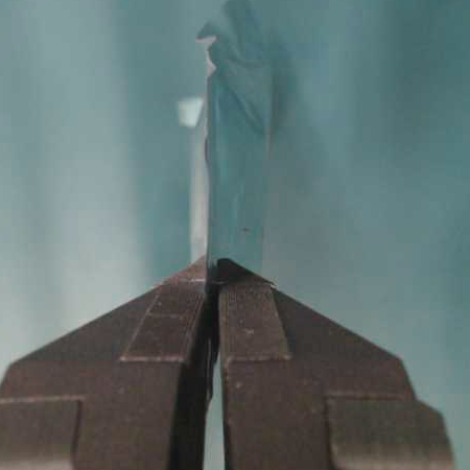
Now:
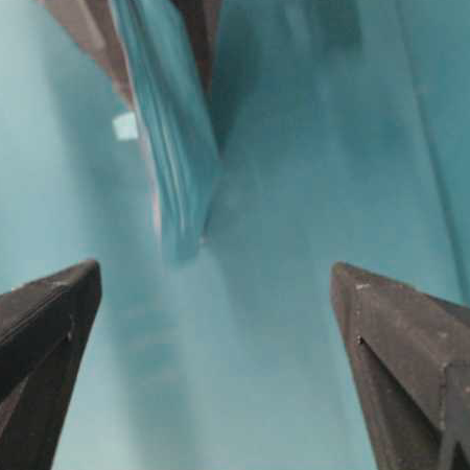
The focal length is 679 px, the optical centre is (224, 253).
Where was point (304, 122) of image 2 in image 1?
[380, 142]
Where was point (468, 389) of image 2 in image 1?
on the gripper
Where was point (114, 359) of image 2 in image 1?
hidden
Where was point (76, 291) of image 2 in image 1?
on the gripper
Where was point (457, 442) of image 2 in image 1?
on the gripper
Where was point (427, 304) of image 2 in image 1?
on the gripper
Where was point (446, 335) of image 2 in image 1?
on the gripper
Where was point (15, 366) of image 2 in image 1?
on the gripper
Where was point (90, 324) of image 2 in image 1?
on the gripper
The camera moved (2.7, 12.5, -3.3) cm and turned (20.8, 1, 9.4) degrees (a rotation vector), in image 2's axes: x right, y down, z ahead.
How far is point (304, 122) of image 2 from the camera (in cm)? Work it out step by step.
Match in image 1: (380, 142)
Lens distortion: small
Without the rotation = (380, 142) rotated by (-20.8, -1, -9.4) degrees = (368, 367)
Parallax in y = 367 - 122 = 245 px
Pixels from centre = 367 - 253 = 114 px
Depth = (focal length · move down - pixels from centre · move ahead) / parallax = (679 · 12.5 - 114 · (-3.3)) / 245 = (8487.5 - (-376.2)) / 245 = 8863.7 / 245 = 36.2 cm
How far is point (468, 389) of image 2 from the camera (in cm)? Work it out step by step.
Match in image 1: it moves with the camera, so can't triangulate
Depth ≈ 8.4 cm
